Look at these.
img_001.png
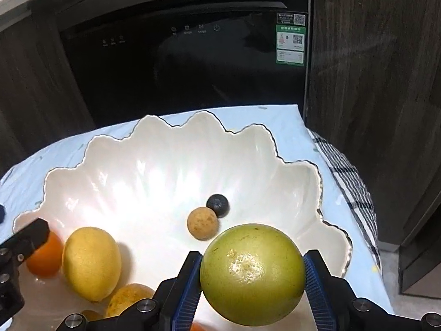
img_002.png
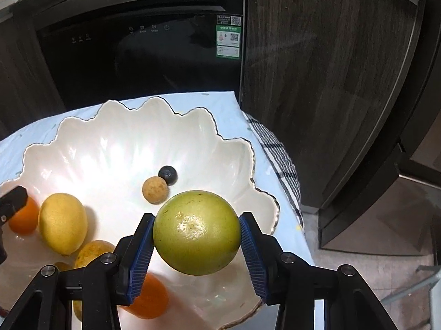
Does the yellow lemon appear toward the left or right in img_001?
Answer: left
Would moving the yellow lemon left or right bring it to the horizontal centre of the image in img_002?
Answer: right
